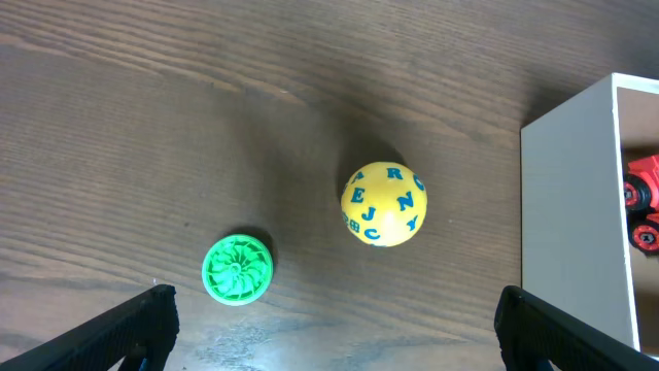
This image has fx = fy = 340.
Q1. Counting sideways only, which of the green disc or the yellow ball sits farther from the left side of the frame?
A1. The yellow ball

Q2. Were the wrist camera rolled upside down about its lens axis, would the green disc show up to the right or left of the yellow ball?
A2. Right

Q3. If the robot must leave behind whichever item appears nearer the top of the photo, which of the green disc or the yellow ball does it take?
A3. The green disc

